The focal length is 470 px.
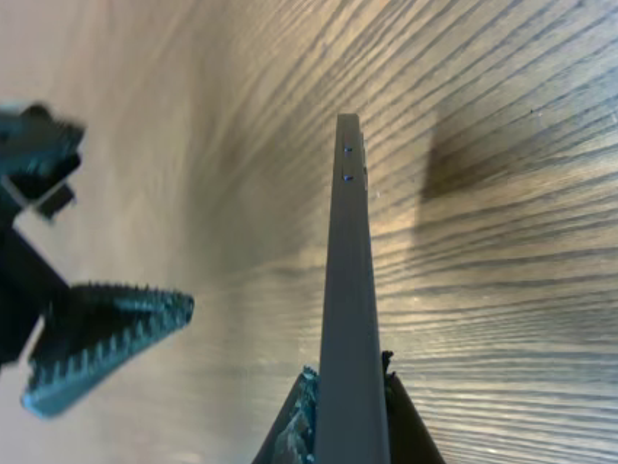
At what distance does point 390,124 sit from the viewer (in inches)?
8.99

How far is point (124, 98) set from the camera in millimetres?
520

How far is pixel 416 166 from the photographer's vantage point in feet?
0.717

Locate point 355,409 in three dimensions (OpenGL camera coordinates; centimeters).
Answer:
(0.7, -2.6, -7.0)

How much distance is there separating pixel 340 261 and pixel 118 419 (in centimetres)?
75.0

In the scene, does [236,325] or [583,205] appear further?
[236,325]

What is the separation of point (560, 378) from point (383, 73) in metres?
0.158

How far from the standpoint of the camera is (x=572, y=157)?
16.1cm

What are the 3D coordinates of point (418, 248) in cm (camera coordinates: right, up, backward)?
(5.3, -0.8, -22.5)

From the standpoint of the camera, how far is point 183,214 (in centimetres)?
43.9

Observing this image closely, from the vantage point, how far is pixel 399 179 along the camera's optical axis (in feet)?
0.749

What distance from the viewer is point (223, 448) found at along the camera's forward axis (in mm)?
446

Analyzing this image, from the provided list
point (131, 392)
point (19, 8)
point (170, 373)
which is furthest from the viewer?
point (131, 392)

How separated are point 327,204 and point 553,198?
13.3 cm

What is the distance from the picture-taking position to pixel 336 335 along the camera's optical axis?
8.5 centimetres

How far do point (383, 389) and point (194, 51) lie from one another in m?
0.362

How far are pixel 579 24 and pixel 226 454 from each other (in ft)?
1.419

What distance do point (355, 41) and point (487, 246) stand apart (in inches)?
4.89

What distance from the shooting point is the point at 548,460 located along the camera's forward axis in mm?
185

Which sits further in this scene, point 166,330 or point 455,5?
point 166,330

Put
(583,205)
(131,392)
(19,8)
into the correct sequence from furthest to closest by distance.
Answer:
(131,392), (19,8), (583,205)

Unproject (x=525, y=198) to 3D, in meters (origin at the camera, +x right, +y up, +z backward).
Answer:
(0.085, 0.013, -0.177)
